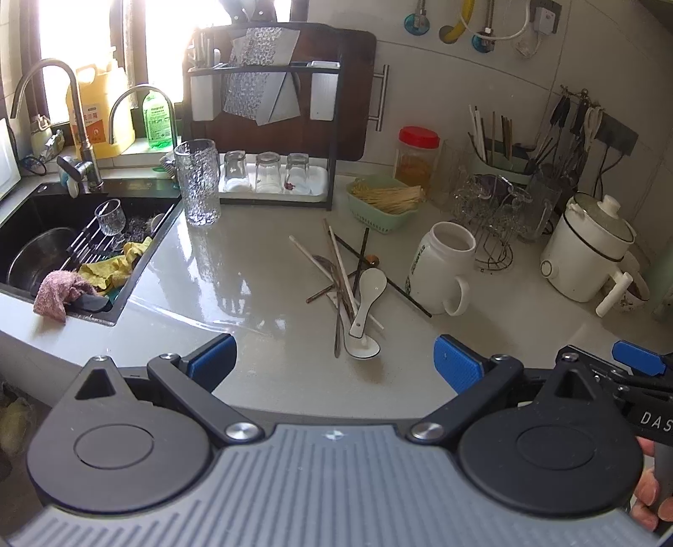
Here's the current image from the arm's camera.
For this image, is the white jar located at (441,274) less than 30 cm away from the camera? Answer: No.
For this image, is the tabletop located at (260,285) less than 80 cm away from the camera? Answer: Yes.
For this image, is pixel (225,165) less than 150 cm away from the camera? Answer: Yes.
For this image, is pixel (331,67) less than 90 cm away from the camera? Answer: Yes.
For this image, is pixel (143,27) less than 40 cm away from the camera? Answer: No.
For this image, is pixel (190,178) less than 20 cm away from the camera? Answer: No.
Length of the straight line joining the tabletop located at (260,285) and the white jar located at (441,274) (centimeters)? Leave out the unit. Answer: 28.0
